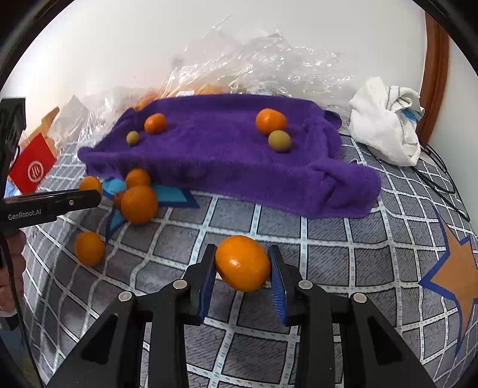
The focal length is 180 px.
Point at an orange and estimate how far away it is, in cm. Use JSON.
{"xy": [243, 264], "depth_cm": 9.5}
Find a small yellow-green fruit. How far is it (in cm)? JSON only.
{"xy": [279, 139], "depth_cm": 20.4}
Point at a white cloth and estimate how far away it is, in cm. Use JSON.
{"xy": [385, 115], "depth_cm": 17.5}
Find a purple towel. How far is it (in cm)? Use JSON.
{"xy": [211, 148], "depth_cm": 23.1}
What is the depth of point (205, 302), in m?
0.073
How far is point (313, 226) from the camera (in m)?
0.152
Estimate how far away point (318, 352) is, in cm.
3.9
